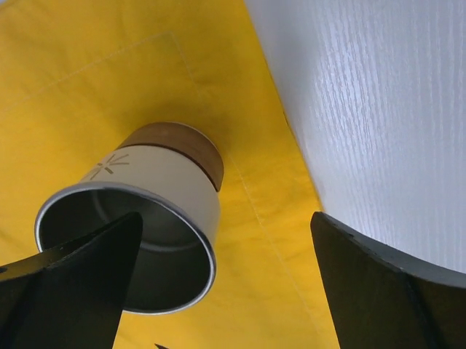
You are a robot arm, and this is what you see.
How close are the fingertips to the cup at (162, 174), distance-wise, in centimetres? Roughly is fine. Around 4 cm, I'd say.
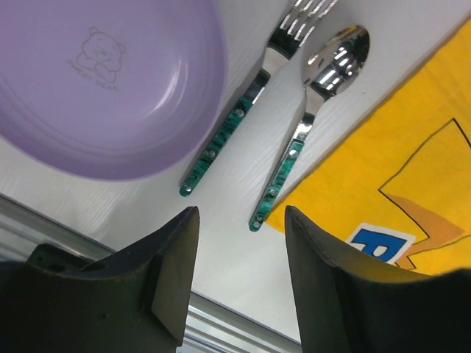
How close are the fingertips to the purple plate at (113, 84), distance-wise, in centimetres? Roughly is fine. Around 16 cm, I'd say.
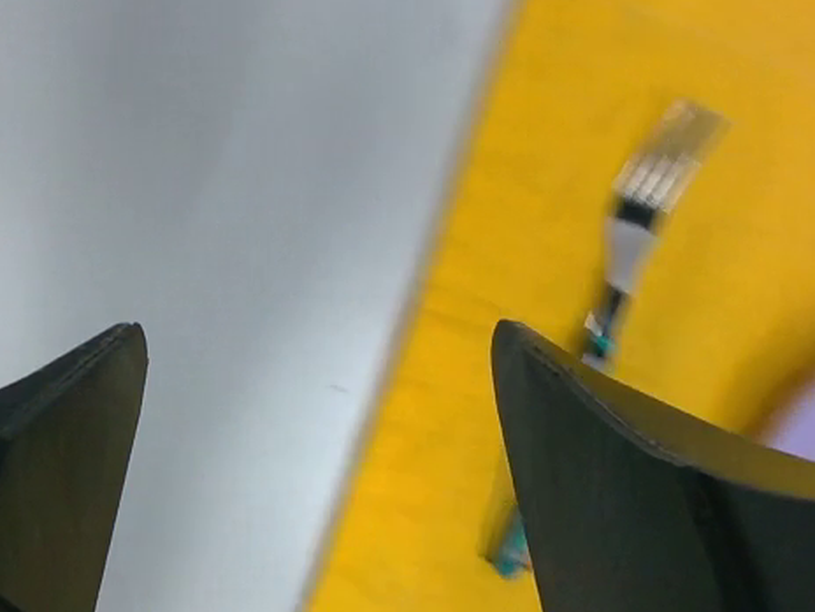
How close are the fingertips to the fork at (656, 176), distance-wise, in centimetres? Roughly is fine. Around 20 cm, I'd say.
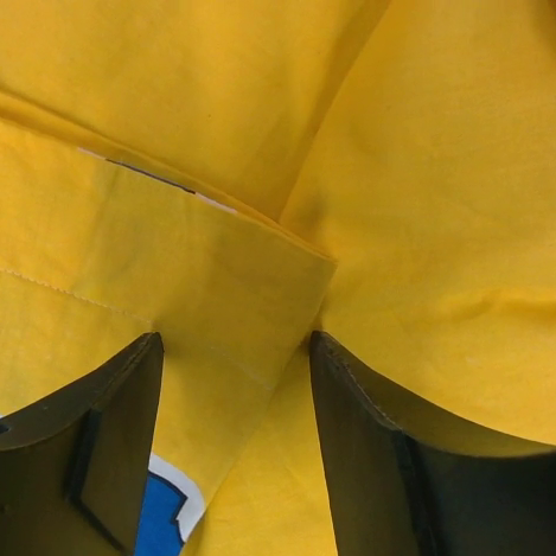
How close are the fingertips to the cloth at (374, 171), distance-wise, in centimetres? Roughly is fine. Around 7 cm, I'd say.
